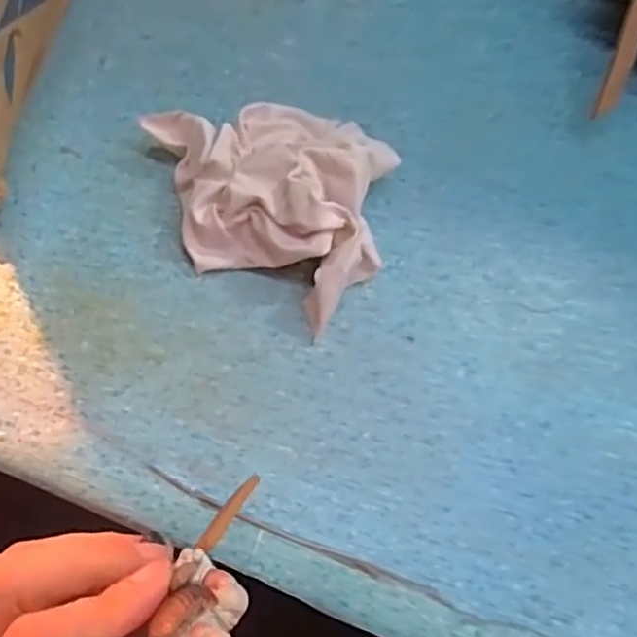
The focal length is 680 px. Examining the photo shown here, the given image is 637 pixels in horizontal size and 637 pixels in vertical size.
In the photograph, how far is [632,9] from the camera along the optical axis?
1.044 feet

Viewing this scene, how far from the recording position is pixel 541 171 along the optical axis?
1.055 feet

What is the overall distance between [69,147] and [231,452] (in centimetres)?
14.4

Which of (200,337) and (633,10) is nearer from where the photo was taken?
(200,337)

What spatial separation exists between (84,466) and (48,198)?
0.363 feet

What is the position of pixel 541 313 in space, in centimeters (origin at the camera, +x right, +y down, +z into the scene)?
(8.4, 0.1, 29.7)

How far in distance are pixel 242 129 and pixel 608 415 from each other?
178 mm

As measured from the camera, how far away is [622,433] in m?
0.286

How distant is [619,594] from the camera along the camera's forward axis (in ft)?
0.864

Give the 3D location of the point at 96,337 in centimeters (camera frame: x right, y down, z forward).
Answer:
(-8.7, 0.8, 25.3)

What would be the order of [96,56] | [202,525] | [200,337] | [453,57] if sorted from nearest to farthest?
[202,525] → [200,337] → [96,56] → [453,57]

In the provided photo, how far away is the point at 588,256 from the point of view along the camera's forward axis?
311mm

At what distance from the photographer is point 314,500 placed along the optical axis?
25.0cm

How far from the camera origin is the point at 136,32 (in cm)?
30.4

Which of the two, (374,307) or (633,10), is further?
(633,10)

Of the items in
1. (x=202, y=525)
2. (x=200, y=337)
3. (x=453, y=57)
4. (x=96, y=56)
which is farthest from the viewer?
(x=453, y=57)

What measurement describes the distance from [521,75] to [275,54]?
0.350ft

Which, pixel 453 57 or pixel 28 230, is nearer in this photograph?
pixel 28 230

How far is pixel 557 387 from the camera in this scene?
28.8cm

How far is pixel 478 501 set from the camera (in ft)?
0.866

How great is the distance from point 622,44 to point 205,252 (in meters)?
0.184

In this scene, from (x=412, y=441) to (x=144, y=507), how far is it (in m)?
0.105

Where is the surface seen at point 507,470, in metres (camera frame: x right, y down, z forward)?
(0.068, 0.059, 0.271)
